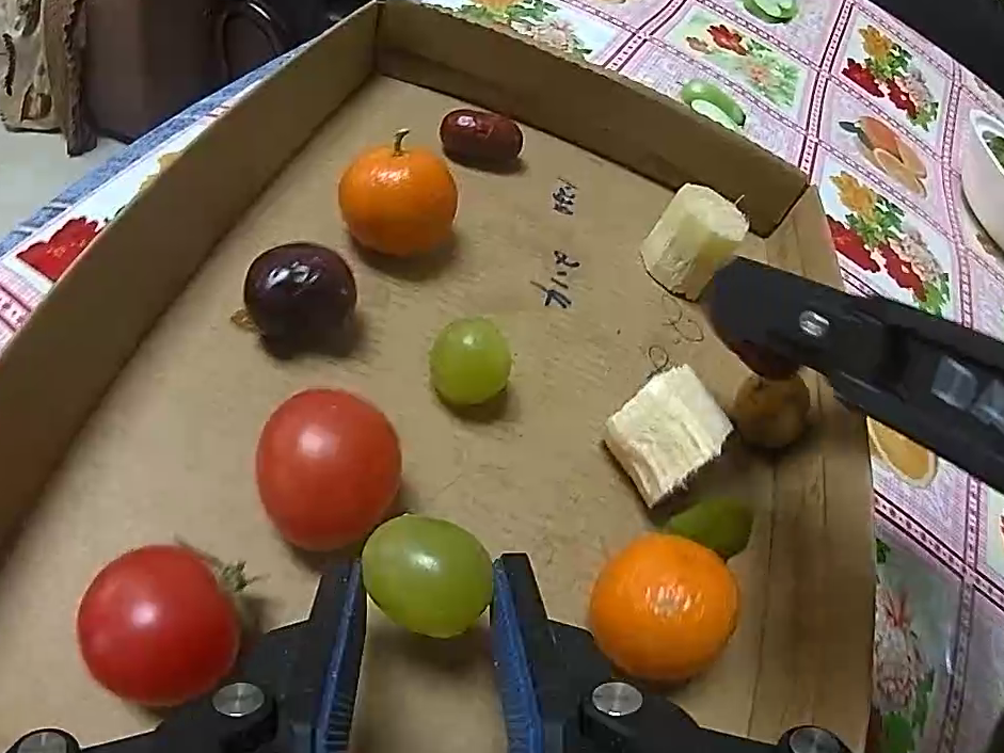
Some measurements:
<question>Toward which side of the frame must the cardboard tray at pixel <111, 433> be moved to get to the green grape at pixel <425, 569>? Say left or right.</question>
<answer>right</answer>
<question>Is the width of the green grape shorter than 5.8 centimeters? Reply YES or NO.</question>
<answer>YES</answer>
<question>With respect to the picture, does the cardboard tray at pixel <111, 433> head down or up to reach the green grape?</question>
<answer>down</answer>
